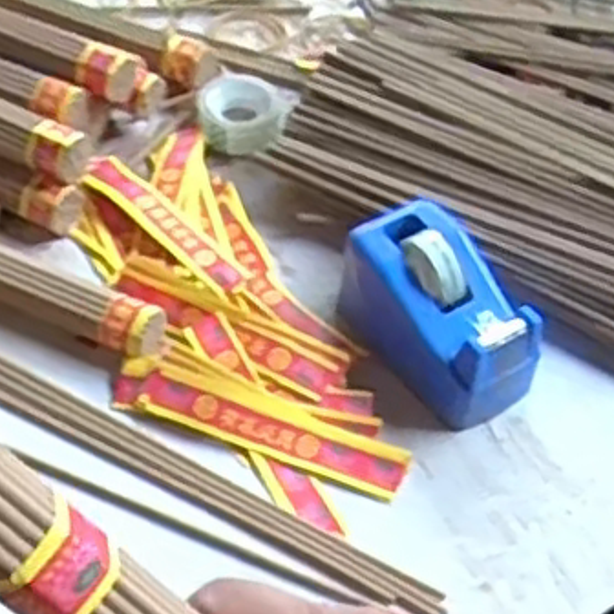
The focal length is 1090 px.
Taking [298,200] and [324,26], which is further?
[324,26]

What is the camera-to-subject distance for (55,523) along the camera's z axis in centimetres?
23.3

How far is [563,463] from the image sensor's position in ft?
1.610

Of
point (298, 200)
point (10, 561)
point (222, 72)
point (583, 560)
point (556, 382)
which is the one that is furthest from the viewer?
point (222, 72)

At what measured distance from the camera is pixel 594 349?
0.527 m

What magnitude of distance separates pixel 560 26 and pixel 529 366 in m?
0.308

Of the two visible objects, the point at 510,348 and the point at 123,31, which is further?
the point at 123,31

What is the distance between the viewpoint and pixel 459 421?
0.497 metres

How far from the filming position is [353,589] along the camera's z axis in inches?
17.66

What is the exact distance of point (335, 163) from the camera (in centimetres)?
58.1

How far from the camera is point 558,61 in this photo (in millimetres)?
670

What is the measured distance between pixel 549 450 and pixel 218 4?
0.370 meters

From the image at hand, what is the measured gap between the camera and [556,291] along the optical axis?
53.8 cm

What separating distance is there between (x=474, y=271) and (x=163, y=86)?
0.695ft

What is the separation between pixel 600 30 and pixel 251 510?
423mm

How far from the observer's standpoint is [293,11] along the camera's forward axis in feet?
2.314

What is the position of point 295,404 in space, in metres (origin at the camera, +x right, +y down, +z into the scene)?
(-0.005, 0.045, 0.497)

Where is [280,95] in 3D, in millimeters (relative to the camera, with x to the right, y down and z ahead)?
(-15, -118, 627)

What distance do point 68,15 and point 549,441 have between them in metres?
0.360

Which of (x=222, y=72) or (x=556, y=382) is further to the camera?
(x=222, y=72)

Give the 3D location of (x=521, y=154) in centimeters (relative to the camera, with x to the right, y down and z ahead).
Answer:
(11.4, -8.0, 58.3)

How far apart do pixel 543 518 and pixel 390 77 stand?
26.0 centimetres

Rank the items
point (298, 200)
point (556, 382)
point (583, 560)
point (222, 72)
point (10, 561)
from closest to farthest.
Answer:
point (10, 561), point (583, 560), point (556, 382), point (298, 200), point (222, 72)
